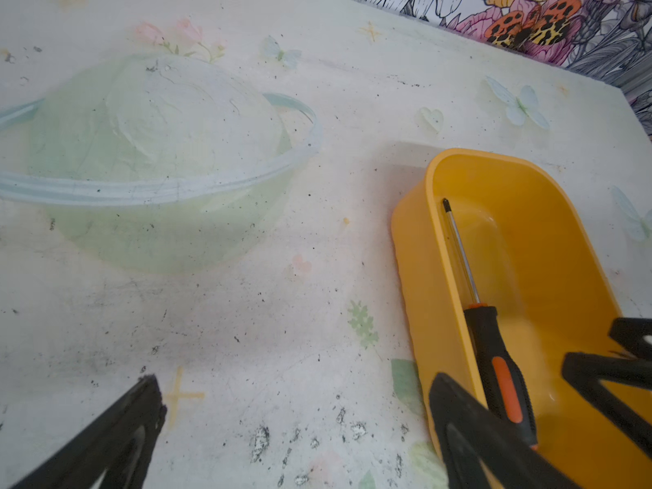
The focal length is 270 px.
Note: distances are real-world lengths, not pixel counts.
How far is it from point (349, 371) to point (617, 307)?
0.219 meters

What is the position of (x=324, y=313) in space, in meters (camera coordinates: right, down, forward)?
(-0.002, 0.051, 0.219)

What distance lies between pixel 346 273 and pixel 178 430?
0.154 m

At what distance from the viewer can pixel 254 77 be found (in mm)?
273

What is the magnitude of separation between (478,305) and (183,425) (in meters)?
0.247

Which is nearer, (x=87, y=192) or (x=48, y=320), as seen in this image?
(x=48, y=320)

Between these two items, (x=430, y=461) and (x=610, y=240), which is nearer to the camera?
(x=430, y=461)

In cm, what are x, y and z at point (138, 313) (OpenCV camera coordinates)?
(-12.5, 4.2, 17.1)

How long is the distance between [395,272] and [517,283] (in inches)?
5.55

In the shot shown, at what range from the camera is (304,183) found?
9.93 inches

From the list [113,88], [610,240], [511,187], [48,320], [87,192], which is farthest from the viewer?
[610,240]

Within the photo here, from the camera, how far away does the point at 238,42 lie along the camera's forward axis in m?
0.281

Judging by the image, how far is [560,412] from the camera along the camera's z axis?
265mm

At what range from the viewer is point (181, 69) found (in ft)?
0.798

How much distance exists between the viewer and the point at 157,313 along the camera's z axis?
0.175 m

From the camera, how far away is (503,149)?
0.392 metres

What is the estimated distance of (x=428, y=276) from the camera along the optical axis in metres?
0.209

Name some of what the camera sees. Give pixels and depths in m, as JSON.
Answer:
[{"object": "faded ringed planet", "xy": [127, 148], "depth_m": 0.202}]
